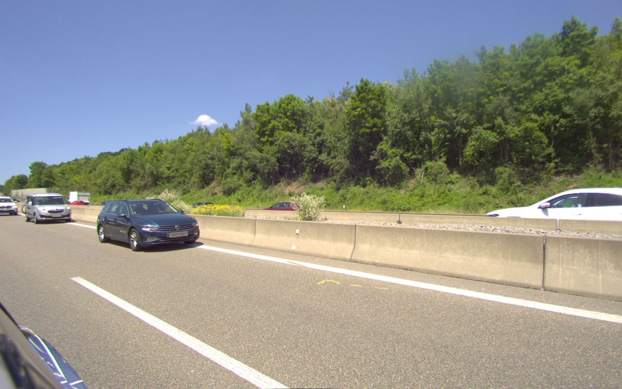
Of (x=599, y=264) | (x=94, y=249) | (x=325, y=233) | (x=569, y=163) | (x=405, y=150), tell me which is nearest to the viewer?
(x=599, y=264)

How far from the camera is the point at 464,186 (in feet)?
109

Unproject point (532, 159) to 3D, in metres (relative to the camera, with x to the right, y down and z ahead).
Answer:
(22.83, -3.33, 32.56)

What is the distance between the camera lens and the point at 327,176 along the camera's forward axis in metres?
47.8

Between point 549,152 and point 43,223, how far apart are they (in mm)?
38445

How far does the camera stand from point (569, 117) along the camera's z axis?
30.1 m

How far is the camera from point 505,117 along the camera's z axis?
103 feet

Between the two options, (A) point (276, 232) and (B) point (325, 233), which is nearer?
(B) point (325, 233)

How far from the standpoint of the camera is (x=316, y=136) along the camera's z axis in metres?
46.3

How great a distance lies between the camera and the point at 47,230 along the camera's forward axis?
15766 mm

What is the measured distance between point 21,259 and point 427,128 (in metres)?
37.2

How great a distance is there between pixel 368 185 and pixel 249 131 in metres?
27.4

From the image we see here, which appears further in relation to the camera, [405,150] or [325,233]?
[405,150]

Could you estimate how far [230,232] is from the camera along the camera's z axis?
10.4 meters

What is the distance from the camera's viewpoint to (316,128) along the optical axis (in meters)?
46.3

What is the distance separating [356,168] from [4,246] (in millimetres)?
36345

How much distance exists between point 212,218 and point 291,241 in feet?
12.6

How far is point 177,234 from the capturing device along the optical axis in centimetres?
983

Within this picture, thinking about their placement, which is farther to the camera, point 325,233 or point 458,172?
point 458,172

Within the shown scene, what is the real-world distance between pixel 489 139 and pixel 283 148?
27.8 m

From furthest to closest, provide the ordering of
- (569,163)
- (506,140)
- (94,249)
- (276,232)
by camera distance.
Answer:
1. (506,140)
2. (569,163)
3. (94,249)
4. (276,232)

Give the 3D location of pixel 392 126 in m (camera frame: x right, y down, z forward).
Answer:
(10.07, -7.56, 37.79)

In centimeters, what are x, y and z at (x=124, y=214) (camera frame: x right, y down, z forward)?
(-607, 69, 1080)
